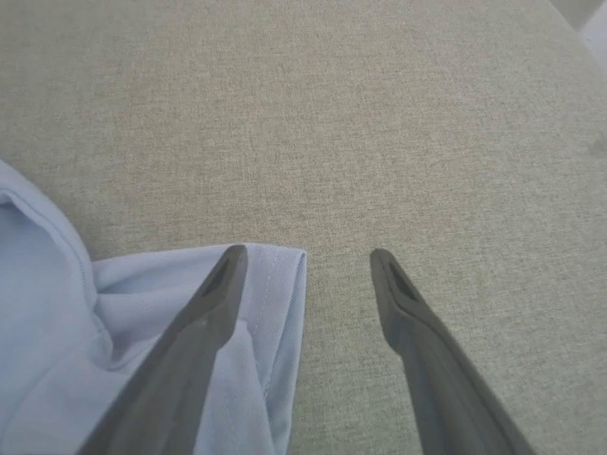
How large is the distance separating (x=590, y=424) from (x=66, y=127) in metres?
0.292

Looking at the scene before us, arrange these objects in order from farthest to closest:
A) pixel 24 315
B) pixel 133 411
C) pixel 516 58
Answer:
1. pixel 516 58
2. pixel 24 315
3. pixel 133 411

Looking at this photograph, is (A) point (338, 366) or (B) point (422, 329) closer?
(B) point (422, 329)

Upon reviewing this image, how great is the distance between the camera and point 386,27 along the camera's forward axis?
8.43 inches

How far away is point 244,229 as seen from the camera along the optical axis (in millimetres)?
148

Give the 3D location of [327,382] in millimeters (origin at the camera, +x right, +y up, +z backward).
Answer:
(10, -63, -128)

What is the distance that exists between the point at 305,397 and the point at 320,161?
0.111 metres

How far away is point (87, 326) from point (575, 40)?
0.357m

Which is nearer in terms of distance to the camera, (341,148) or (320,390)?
(320,390)

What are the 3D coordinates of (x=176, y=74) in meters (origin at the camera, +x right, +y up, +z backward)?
(-0.076, 0.092, -0.185)

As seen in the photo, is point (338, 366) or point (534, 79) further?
point (534, 79)

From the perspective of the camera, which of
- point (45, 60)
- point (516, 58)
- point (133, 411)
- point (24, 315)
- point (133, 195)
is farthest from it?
point (516, 58)

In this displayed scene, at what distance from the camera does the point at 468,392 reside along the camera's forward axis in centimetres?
6.1

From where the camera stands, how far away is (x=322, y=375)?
128 mm

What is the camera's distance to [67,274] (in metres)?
0.118

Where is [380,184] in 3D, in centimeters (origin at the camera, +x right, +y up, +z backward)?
(4.0, 2.2, -16.3)

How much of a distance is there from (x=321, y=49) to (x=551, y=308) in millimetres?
193

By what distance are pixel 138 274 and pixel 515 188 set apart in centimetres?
19.2

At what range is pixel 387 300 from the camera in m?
0.088

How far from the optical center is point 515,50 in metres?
0.217

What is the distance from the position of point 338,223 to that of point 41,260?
0.127 m

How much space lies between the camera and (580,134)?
19.0cm

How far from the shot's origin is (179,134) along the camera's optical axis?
0.167m
